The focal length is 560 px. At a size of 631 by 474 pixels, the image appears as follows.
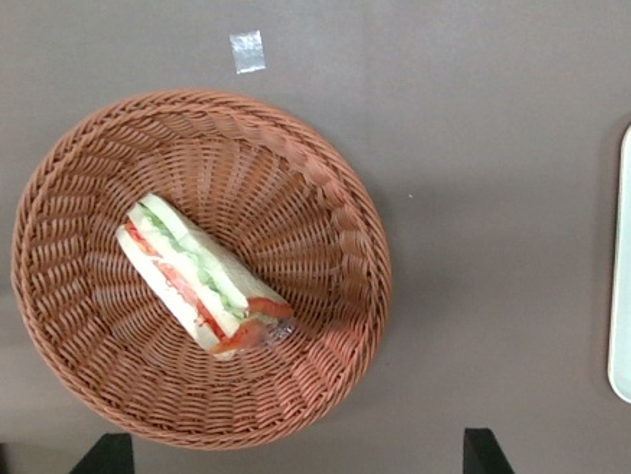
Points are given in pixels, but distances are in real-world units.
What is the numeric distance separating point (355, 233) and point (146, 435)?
245 millimetres

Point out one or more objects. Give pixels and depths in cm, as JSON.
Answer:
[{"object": "basket", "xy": [87, 354], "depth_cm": 48.2}]

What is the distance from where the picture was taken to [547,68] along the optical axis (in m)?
0.44

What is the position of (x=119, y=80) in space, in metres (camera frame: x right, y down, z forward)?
(-0.161, -0.129, 0.464)

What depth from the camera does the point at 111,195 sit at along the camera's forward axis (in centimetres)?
47.2

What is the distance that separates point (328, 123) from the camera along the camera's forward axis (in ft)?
1.52

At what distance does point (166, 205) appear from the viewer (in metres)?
0.44

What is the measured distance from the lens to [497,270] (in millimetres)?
482

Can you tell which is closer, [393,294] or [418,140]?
[418,140]

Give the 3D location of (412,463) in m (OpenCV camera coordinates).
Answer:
(0.093, 0.215, 0.530)

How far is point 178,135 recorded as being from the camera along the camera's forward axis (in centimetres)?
45.3

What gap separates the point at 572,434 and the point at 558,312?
0.12 meters

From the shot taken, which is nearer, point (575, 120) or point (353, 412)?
point (575, 120)

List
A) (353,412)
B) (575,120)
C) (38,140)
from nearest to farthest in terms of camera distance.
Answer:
1. (575,120)
2. (38,140)
3. (353,412)

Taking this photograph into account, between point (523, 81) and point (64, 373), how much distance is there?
0.44m

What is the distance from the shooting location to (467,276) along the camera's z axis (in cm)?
48.5

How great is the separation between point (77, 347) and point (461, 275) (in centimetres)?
33.3

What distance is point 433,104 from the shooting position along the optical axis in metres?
0.45
